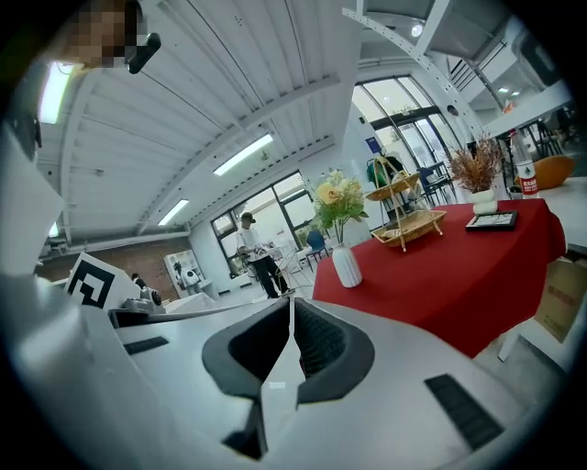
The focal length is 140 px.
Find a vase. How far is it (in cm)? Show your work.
Pixel: (343, 258)
Endpoints: (335, 269), (356, 261)
Apparent size = sqrt((356 - 335)**2 + (269 - 261)**2) = 22 px
Actual size ~ 6.0 cm
Depth = focal length * actual size / apparent size = 140 * 6.0 / 22 = 38.2 cm
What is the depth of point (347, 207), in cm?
30.9
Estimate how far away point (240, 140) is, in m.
2.197
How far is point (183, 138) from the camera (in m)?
1.502
